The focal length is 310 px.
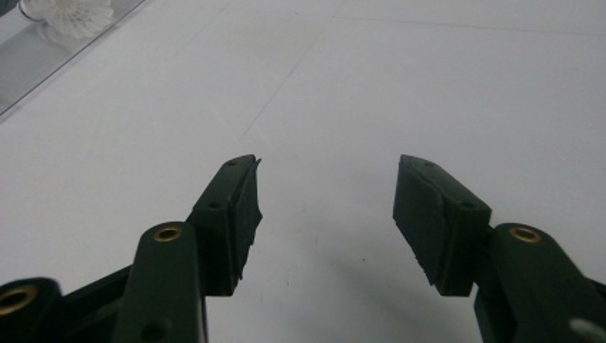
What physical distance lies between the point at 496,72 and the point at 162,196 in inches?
8.27

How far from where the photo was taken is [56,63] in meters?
0.313

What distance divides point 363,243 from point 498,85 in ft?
0.400

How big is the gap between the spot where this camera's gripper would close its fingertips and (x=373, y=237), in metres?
0.042

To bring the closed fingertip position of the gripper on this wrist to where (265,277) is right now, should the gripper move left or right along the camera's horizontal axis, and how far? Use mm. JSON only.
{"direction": "left", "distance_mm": 26}

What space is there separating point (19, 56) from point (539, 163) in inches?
19.15

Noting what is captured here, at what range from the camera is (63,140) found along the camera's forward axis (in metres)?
0.238

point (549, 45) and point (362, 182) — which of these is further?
point (549, 45)

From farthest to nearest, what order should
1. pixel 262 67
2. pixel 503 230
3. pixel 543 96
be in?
pixel 262 67
pixel 543 96
pixel 503 230

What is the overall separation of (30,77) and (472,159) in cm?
39.8

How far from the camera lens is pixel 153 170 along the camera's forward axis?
0.197m

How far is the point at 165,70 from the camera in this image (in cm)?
26.1

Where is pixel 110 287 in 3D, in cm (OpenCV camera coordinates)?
(-4.0, 2.4, 6.5)

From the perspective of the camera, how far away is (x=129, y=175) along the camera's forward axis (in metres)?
0.200

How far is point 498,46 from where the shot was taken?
19.2 centimetres

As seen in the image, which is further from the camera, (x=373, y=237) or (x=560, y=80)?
(x=560, y=80)

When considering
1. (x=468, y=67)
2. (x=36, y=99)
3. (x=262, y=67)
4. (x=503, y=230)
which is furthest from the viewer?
(x=36, y=99)

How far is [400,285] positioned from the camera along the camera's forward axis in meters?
0.127

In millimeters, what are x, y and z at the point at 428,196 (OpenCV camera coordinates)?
(33, 6, 81)

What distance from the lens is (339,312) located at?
0.414 ft

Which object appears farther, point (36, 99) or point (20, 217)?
point (36, 99)

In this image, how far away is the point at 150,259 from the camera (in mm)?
62

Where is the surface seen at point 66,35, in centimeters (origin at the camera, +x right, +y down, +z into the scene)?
(-26.7, -15.6, 34.9)

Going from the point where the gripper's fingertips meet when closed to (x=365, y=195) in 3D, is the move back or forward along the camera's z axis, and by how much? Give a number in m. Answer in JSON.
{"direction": "forward", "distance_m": 0.041}

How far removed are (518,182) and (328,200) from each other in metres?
0.088

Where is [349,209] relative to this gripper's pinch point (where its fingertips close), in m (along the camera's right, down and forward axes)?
(0.014, 0.010, 0.039)

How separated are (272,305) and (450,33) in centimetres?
20.3
